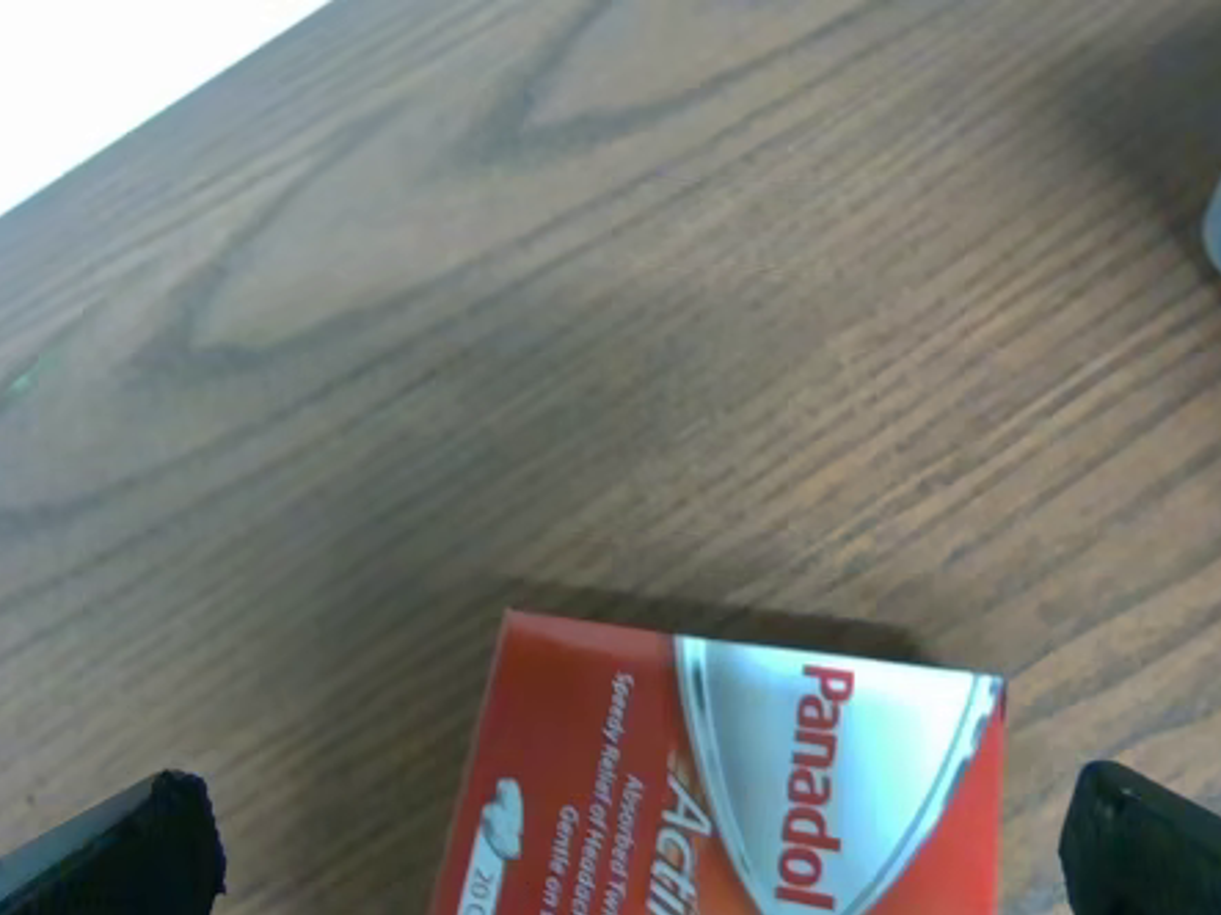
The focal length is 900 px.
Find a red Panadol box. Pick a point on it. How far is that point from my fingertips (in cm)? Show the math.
Where the fingertips would meet: at (609, 815), depth ≈ 9.5 cm
Red Panadol box: at (726, 825), depth ≈ 14.1 cm
Forward = object depth - fingertip depth = 14.1 - 9.5 = 4.6 cm
Right of the fingertips ≈ 1.8 cm
Down from the fingertips ≈ 1.8 cm
Straight-line distance = √(forward² + right² + down²) = √(4.6² + 1.8² + 1.8²) = 5.3 cm
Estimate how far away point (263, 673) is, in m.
0.20
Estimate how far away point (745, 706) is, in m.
0.15
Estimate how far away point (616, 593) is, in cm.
19.5
